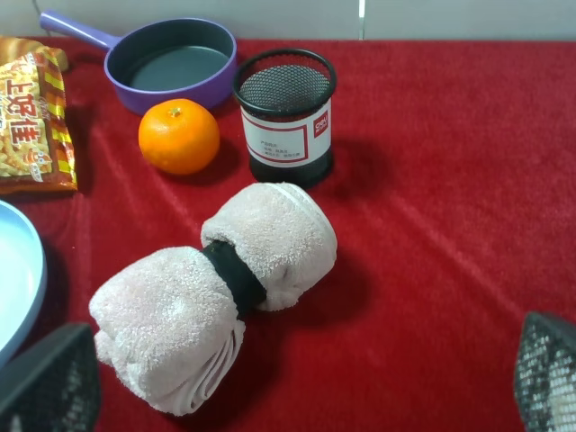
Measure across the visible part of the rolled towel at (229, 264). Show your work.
Actual size ≈ 17.8 cm
Opposite edges: (119, 378), (302, 190)
Size in pixels = √((302 − 119)² + (378 − 190)²) = 262 px
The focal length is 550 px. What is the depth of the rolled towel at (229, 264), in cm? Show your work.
Distance from the camera = focal length × actual size ÷ size in pixels = 550 × 17.8 ÷ 262 = 37.4 cm
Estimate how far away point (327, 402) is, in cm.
37.5
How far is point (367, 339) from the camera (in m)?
0.402
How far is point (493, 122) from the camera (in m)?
0.543
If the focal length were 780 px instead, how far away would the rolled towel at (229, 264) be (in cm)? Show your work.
Distance from the camera = focal length × actual size ÷ size in pixels = 780 × 17.8 ÷ 262 = 53.0 cm
